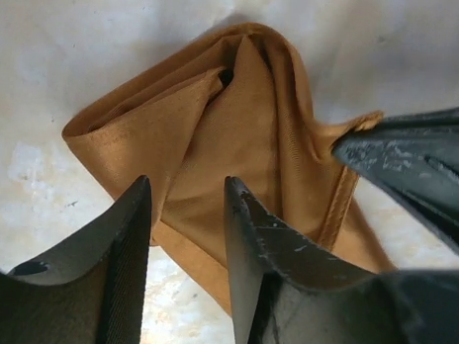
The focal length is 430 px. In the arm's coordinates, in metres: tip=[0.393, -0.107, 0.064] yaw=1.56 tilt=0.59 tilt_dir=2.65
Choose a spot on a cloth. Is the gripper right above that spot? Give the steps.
Cloth: at (208, 120)
Where the gripper would land: (172, 164)
Error right in the picture ≈ 0.017 m
Error up in the picture ≈ 0.014 m
Picture right, in the arm's axes = (cos(yaw), sin(yaw)) = (cos(1.56), sin(1.56)) = (0.011, 1.000)
Picture up, in the arm's axes = (-sin(yaw), cos(yaw)) = (-1.000, 0.011)
Move = error right × picture right + error up × picture up = 0.017 × (0.011, 1.000) + 0.014 × (-1.000, 0.011) = (-0.014, 0.017) m
Target = tip + move = (0.393, -0.107) + (-0.014, 0.017) = (0.379, -0.090) m
Length of the move = √((-0.014)² + 0.017²) = 0.022 m
Lined up (within 0.02 m)? 0.022 ≥ 0.02, so no
